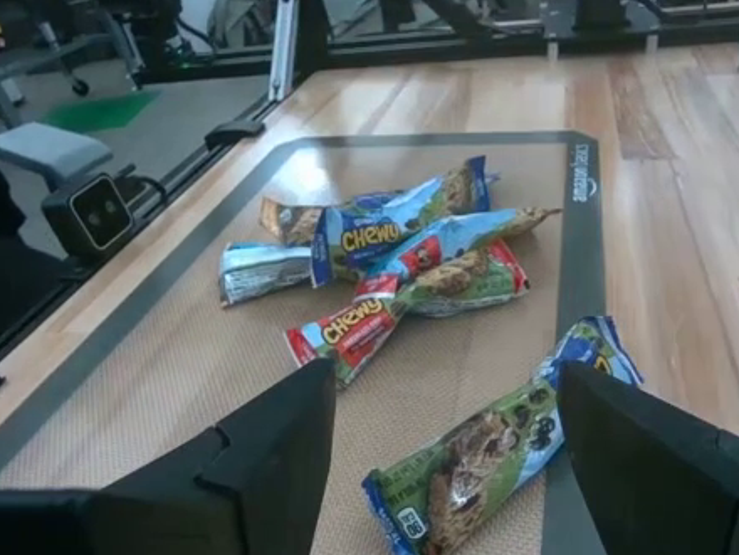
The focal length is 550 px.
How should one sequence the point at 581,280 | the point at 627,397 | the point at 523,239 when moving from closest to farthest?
the point at 627,397 → the point at 581,280 → the point at 523,239

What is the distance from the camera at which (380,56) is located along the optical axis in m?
0.696

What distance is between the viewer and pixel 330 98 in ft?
2.079

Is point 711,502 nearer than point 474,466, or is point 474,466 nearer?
point 711,502

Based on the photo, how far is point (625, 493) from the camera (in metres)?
0.079

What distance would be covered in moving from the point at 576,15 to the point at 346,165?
36.0 cm

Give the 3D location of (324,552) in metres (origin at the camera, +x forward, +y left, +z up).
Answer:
(0.204, 0.017, -0.104)

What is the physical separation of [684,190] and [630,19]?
356 mm

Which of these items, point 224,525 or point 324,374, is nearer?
point 224,525

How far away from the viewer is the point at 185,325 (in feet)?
1.091

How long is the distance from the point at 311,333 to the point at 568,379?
185 millimetres

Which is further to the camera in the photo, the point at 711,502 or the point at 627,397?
the point at 627,397

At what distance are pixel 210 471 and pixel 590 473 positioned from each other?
0.063 m

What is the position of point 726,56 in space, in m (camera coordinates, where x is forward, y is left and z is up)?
(0.543, -0.368, 0.228)

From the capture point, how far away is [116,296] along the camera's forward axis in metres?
0.369

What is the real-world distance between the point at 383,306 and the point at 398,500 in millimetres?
104

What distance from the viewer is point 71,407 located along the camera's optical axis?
0.957 feet

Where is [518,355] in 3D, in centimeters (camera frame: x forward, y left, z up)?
(26.7, -7.4, -3.9)

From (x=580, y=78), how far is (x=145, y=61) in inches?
24.13

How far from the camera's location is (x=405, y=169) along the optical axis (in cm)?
45.4

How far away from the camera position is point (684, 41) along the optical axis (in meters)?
0.593

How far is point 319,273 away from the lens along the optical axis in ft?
1.042

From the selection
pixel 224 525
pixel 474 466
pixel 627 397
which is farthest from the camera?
pixel 474 466
